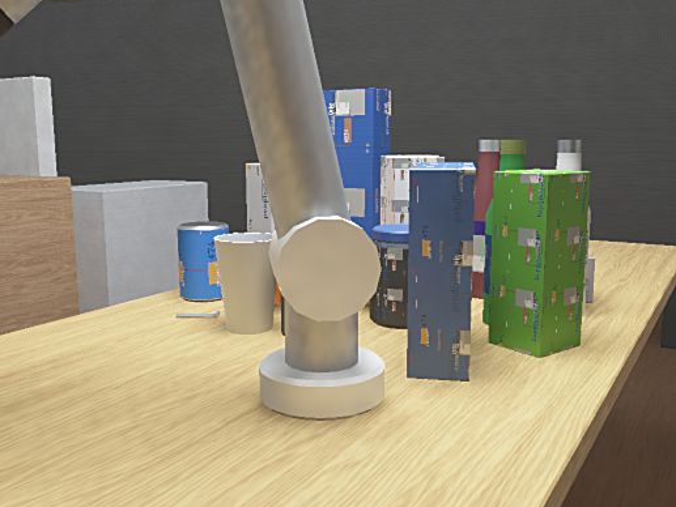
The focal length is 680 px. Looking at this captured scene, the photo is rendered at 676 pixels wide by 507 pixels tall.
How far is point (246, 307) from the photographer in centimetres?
81.3

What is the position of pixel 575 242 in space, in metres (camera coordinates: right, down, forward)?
(0.259, -0.012, 0.743)

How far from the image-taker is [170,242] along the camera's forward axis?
2254 mm

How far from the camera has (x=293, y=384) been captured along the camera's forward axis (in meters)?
0.57

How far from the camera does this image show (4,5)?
53.0cm

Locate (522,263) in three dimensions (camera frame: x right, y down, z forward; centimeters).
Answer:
(19.9, 1.1, 73.6)

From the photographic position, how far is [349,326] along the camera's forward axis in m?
0.59

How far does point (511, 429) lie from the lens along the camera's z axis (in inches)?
21.83

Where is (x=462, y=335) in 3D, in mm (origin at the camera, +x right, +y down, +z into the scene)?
(119, 78, 655)

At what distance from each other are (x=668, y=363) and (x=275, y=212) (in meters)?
2.40

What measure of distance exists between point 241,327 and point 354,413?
282mm

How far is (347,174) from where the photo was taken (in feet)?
3.79

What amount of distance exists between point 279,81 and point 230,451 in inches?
11.39

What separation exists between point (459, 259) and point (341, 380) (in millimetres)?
168

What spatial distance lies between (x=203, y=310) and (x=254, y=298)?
0.16m

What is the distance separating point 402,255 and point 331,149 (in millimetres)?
280

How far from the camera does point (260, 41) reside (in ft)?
1.75

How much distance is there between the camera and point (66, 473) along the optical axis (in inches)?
18.98
